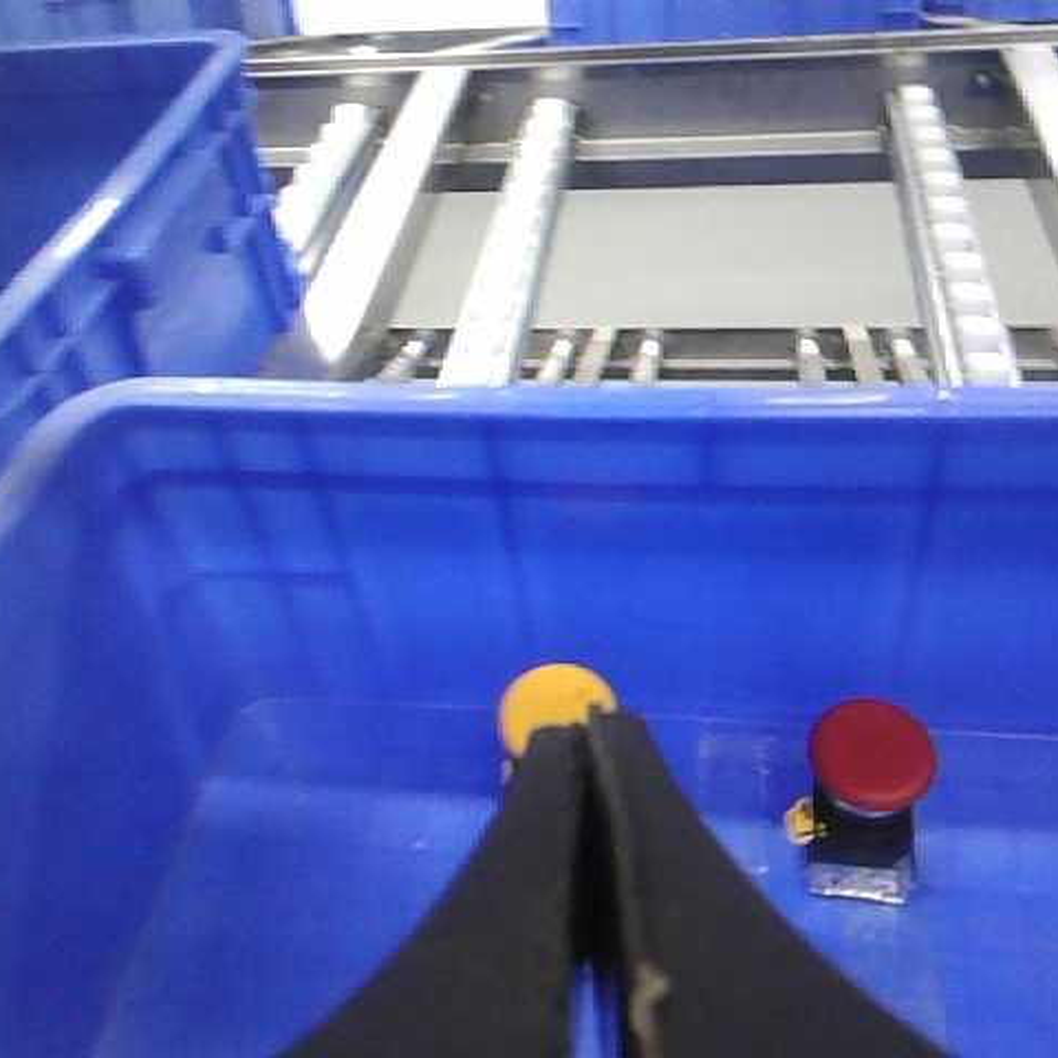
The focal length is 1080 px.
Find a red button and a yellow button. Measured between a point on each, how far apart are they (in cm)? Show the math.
Red button: at (871, 750), depth ~ 32.7 cm
Yellow button: at (554, 695), depth ~ 34.7 cm
Difference in the image plane ~ 9.7 cm
Depth difference = 34.7 - 32.7 = 2.0 cm
Straight-line distance = sqrt(difference in the image plane**2 + depth difference**2) = sqrt(9.7**2 + 2.0**2) = 9.9 cm
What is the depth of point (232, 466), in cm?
35.9
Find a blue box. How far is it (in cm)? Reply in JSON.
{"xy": [186, 754], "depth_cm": 40.9}
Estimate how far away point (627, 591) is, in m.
0.377
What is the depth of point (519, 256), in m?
0.753
